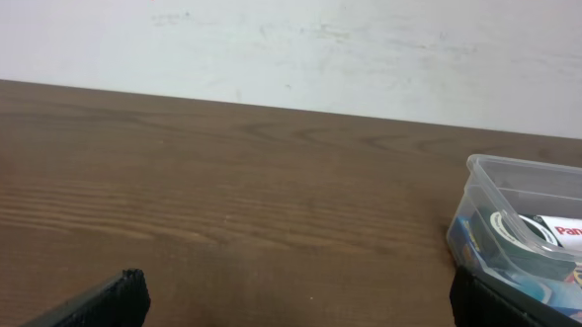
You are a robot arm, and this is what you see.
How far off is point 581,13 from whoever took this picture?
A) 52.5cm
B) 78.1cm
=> A
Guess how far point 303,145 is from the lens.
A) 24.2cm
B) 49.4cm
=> B
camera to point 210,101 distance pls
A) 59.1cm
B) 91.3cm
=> A
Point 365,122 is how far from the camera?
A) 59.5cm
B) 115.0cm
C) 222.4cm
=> A
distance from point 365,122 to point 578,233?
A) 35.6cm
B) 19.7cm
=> A
